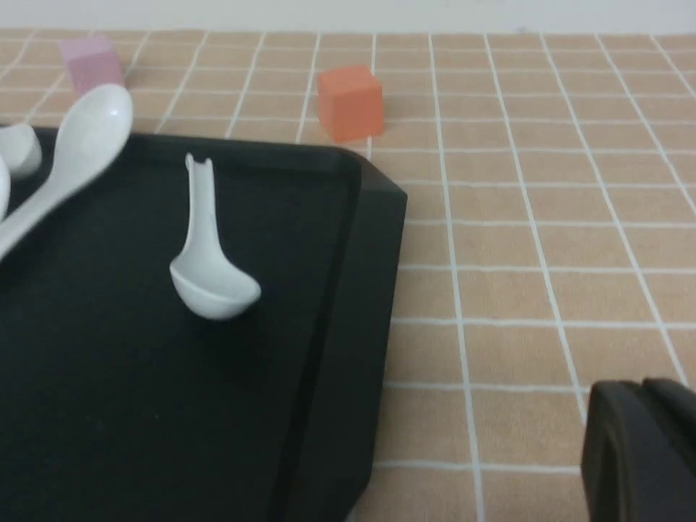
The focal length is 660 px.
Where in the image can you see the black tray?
(344,290)

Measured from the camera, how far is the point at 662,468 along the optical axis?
9.2cm

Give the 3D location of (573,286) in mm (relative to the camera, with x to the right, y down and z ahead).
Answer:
(106, 12, 308)

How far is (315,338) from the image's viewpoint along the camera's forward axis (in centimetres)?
27.9

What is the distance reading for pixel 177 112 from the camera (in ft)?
1.426

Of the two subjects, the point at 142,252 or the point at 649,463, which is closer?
the point at 649,463

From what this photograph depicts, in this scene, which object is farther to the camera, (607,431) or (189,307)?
(189,307)

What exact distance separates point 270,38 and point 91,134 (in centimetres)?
20.5

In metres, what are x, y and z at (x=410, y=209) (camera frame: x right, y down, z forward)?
(0.034, -0.028, 0.354)

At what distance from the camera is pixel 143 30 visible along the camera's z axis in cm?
53.8

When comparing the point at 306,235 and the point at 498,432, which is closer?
the point at 498,432

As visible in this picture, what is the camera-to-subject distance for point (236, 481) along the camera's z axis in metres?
0.231

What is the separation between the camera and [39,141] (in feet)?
1.251

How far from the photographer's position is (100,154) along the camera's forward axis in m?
0.364

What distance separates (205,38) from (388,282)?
1.103 feet

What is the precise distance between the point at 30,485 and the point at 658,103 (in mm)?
423

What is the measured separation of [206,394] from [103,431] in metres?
0.039

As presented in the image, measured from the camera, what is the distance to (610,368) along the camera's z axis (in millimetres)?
272
